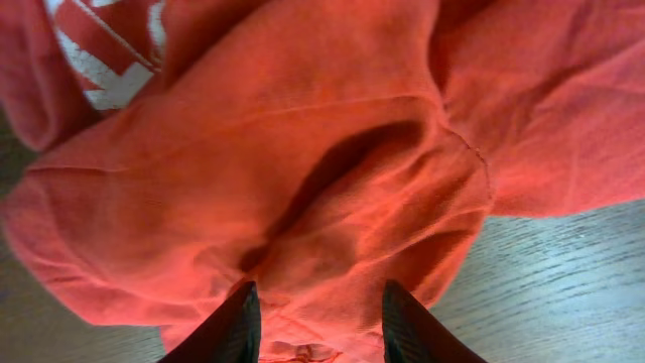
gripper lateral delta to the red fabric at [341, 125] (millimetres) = 7 right
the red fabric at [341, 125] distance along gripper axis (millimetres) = 47
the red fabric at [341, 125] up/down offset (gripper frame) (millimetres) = 38 up
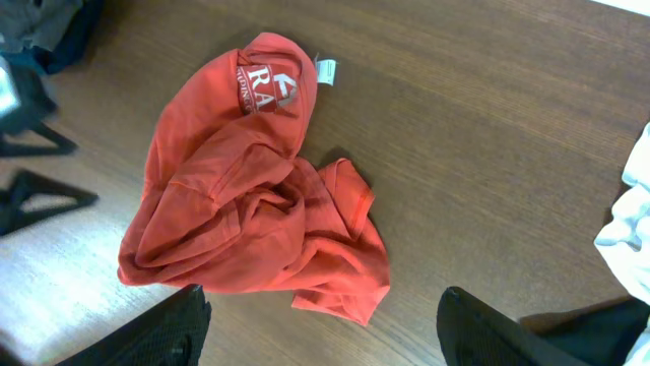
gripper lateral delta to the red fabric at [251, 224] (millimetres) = 70 left
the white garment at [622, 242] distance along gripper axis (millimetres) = 183
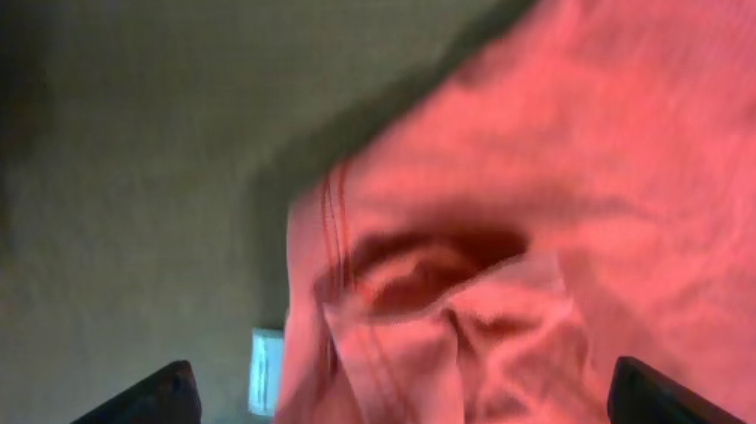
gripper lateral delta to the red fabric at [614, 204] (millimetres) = 87 right
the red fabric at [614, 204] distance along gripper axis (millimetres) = 115
